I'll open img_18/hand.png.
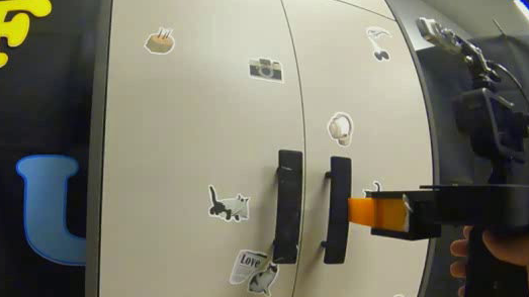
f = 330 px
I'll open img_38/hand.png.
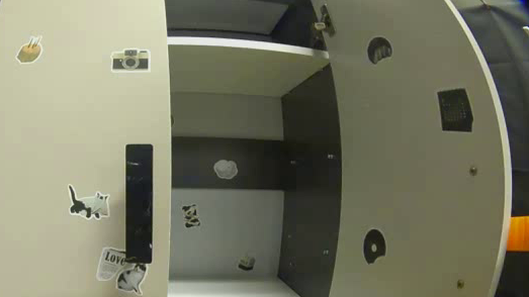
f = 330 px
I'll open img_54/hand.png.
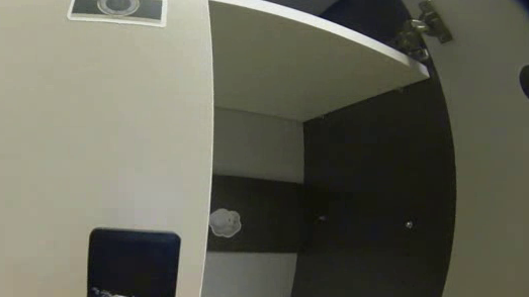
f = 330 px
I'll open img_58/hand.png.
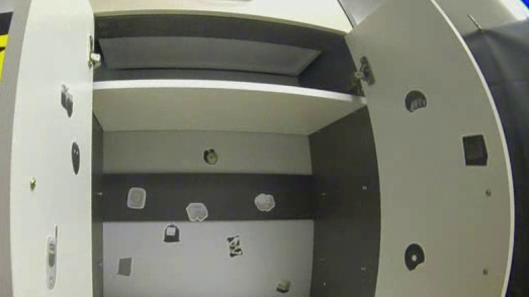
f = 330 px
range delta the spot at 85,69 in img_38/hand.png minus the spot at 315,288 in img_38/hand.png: -0.162 m
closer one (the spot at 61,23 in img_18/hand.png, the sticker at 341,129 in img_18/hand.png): the sticker at 341,129 in img_18/hand.png
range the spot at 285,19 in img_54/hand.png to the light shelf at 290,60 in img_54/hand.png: 0.076 m
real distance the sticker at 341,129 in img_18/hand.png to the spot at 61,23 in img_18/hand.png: 0.802 m
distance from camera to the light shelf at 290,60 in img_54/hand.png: 0.322 m
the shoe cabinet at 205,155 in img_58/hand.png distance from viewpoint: 0.752 m
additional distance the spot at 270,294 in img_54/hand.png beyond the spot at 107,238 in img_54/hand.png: 0.377 m
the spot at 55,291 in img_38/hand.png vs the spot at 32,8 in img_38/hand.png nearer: the spot at 55,291 in img_38/hand.png
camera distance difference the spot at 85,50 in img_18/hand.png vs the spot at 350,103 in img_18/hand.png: 0.280 m
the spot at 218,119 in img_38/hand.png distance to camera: 0.698 m
